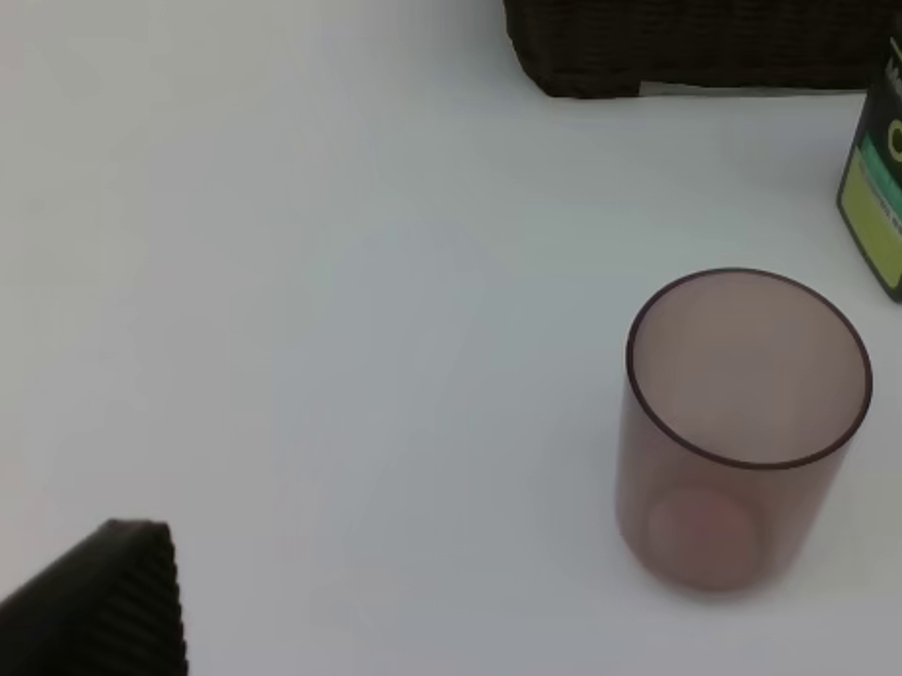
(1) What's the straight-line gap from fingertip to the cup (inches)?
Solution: 10.4in
